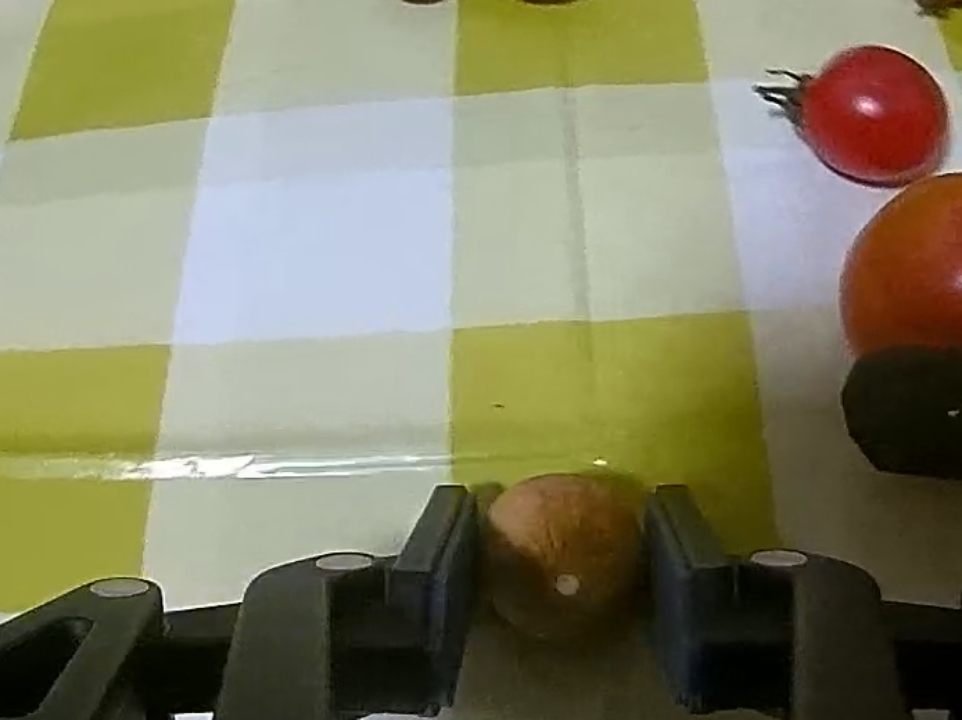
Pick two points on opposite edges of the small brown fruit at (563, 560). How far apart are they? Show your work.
True size ≈ 2.6 cm
Edge pixels: (563, 472), (563, 645)
Apparent size = 645 - 472 = 173 px
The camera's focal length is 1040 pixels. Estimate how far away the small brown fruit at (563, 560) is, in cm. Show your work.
Distance from the camera = focal length × true size / apparent size = 1040 × 2.6 / 173 = 15.6 cm
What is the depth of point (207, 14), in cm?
24.5
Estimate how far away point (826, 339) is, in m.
0.19
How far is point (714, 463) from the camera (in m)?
0.18
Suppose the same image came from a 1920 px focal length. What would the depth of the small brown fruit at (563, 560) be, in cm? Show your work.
Distance from the camera = focal length × true size / apparent size = 1920 × 2.6 / 173 = 28.9 cm
